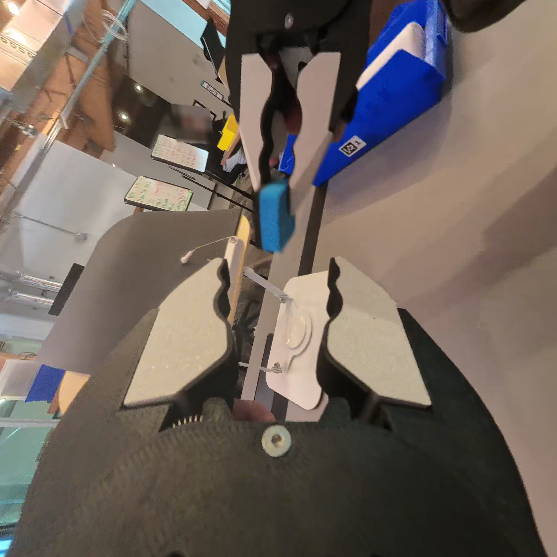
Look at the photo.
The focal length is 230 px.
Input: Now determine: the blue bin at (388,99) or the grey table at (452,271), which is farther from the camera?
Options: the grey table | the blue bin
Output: the blue bin
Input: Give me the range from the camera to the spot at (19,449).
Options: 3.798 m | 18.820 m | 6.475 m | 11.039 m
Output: 3.798 m
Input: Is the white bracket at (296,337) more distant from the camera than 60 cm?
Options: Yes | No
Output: No
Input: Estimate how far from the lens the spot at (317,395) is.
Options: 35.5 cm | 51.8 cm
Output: 35.5 cm
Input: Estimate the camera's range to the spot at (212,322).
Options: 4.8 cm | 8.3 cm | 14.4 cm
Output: 8.3 cm
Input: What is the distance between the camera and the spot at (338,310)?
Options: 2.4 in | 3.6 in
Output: 3.6 in
